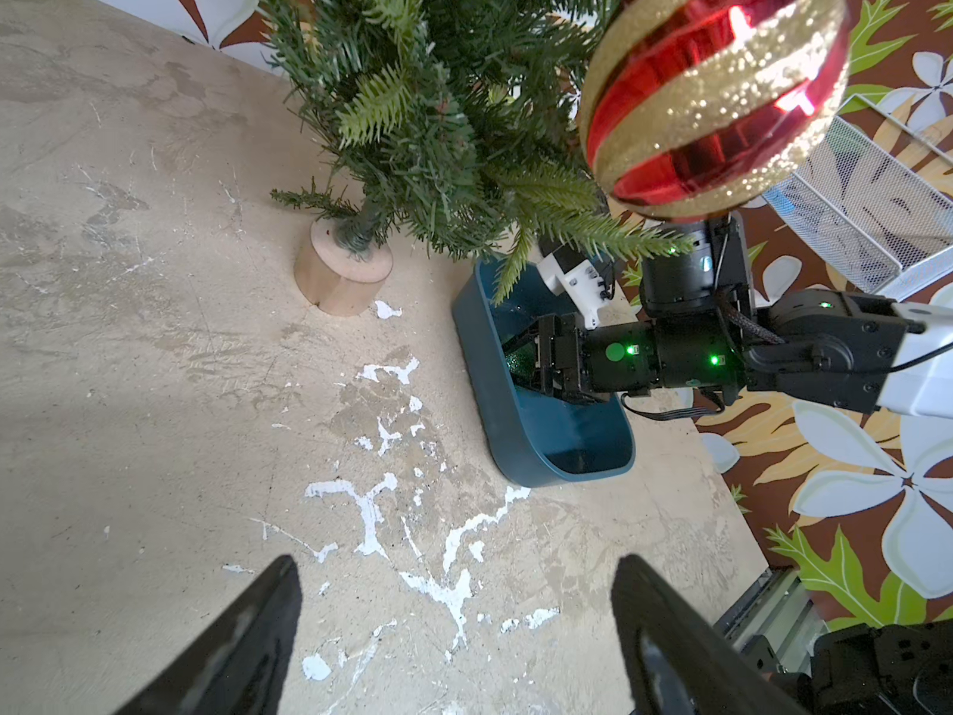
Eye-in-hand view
Query: How far apart are the fingertips and the large red-and-gold ornament near (713, 80)?
Result: 142 mm
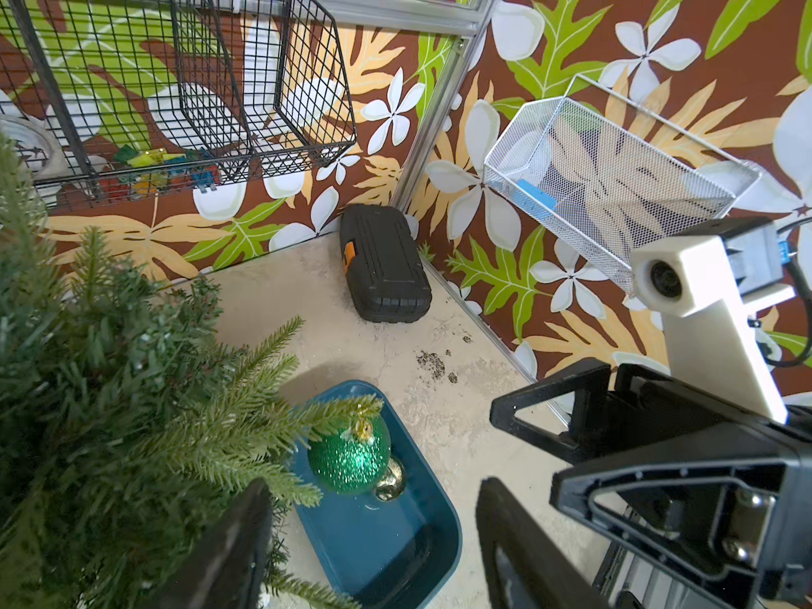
Query: How far apart are the fingertips and the green bauble near (349, 458)?
Result: 125 mm
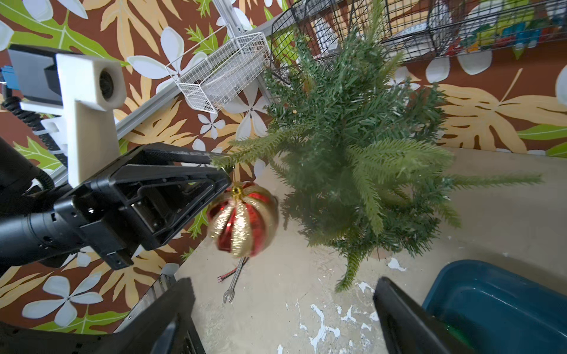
Query: How far apart are the fingertips and the blue tray near (506, 312)?
Result: 395 mm
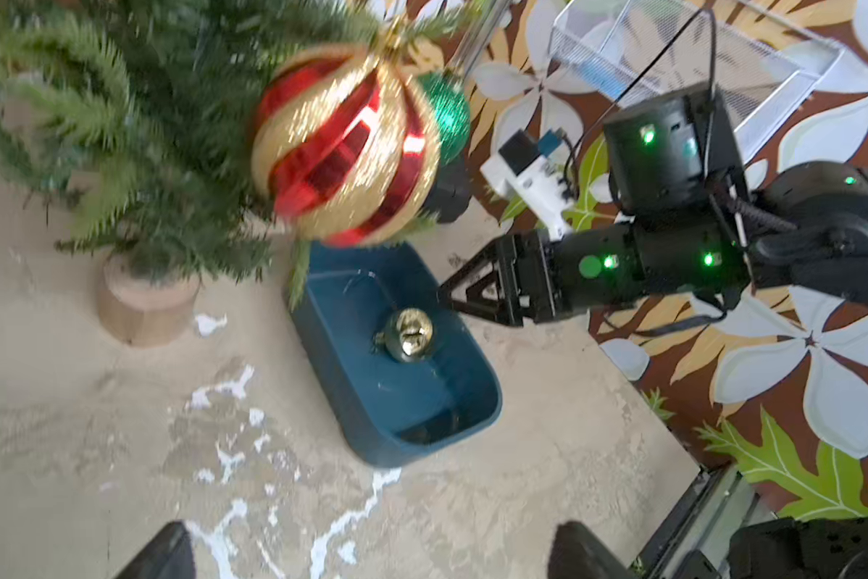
Query: How far apart are the fingertips and the red-and-gold striped ornament near (345, 146)?
Result: 121 mm
